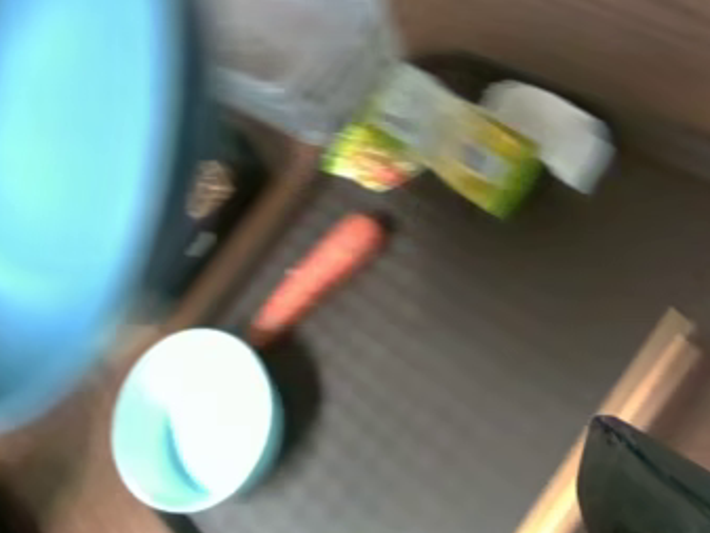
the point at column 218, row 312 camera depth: 531 millimeters.
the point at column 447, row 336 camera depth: 460 millimeters.
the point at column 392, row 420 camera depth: 451 millimeters.
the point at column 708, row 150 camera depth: 445 millimeters.
